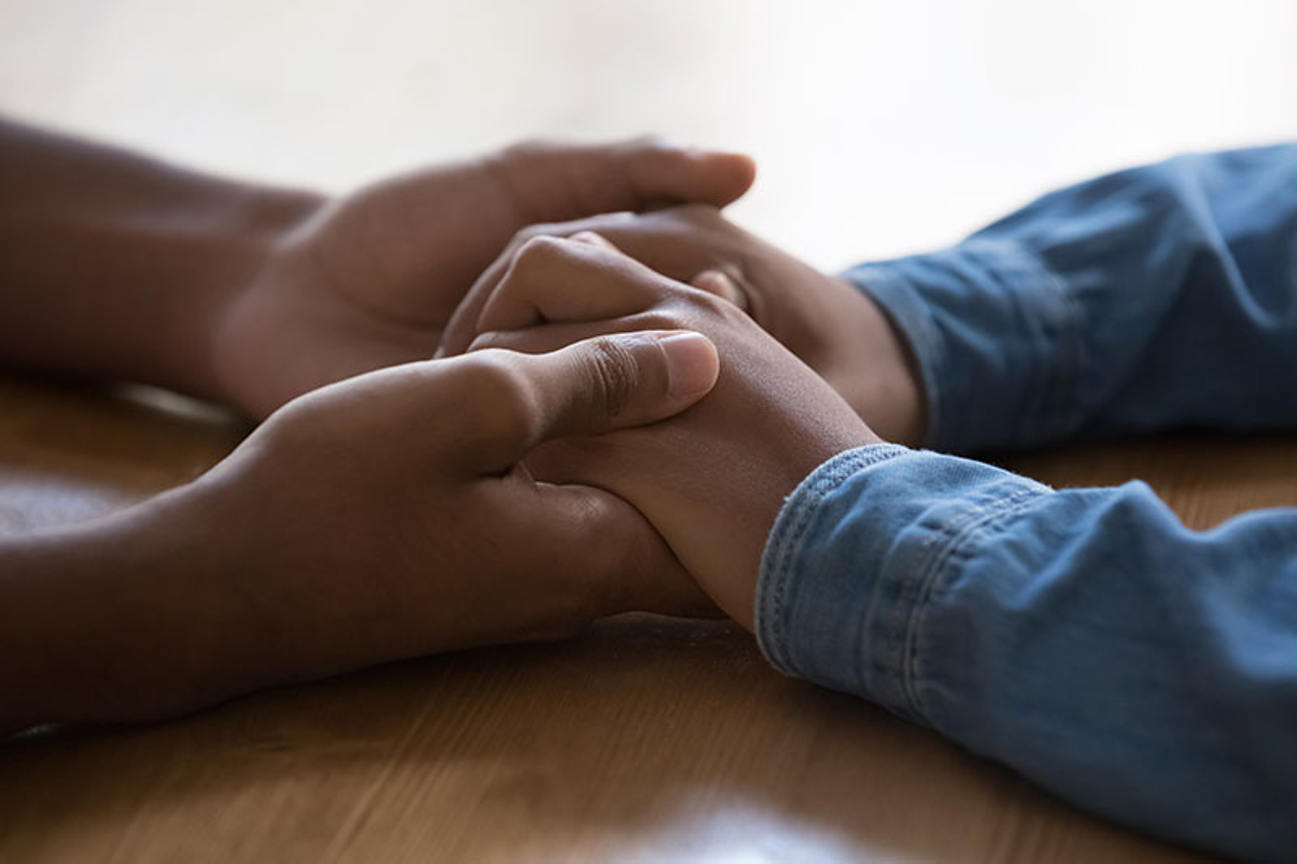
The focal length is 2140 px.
Compared with the shirt cuff seen at <873, 564>, is the spot at pixel <234, 315> closer to the camera? Reply YES or NO. NO
What's the distance to the spot at pixel <1276, 571> from the camera position? (in centimeters) Answer in a sentence. The range from the camera to the spot at pixel <1276, 571> is 57.9 centimeters.
Quick one: depth of the spot at pixel <832, 516>? (in centimeters) Answer in a sentence. Seen from the camera, the spot at pixel <832, 516> lies at a depth of 61.2 centimeters.
What's the camera depth reading for the spot at pixel <647, 433>? (in centimeters) Answer in a sentence. The camera depth at the spot at pixel <647, 433> is 67.2 centimeters.
How far is the shirt cuff seen at <873, 564> located from the spot at pixel <832, 516>? (in centimeters) Answer in a sentence. Between the shirt cuff seen at <873, 564> and the spot at pixel <832, 516>, the distance is 2.4 centimeters.
dist the spot at pixel <234, 315> to the spot at pixel <1276, 571>? (in centimeters) Answer in a sentence. From the spot at pixel <234, 315> to the spot at pixel <1276, 571> it is 42.1 centimeters.
